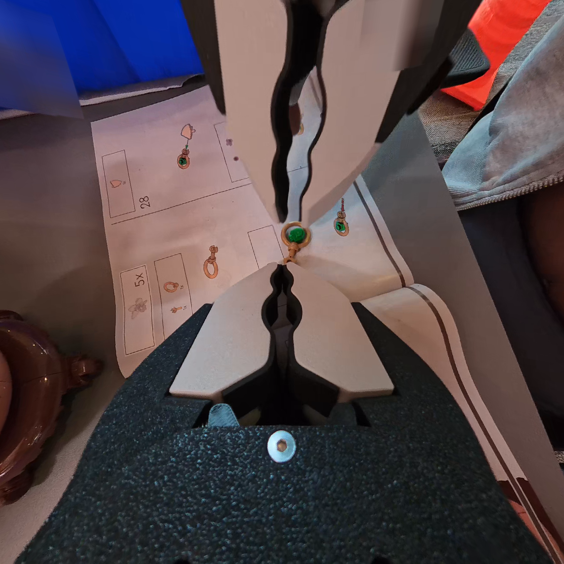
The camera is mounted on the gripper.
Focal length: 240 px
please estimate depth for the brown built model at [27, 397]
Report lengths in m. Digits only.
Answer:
0.109
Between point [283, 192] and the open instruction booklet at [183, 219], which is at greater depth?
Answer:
open instruction booklet at [183, 219]
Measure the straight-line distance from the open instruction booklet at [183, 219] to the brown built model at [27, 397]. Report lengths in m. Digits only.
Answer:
0.119
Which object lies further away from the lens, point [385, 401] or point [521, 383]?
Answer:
point [521, 383]
